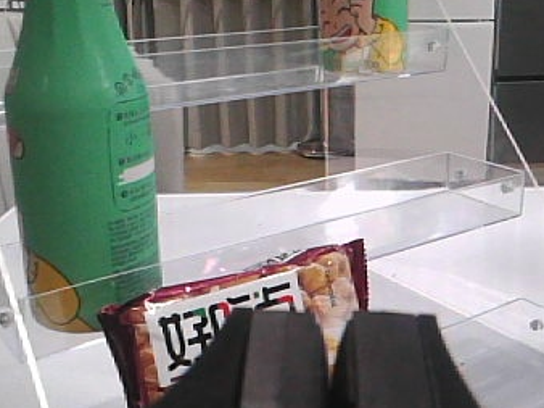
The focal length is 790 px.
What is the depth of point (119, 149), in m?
0.363
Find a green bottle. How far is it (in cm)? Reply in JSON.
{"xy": [81, 144], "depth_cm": 35.5}
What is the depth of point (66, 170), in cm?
35.7
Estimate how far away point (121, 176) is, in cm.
36.6
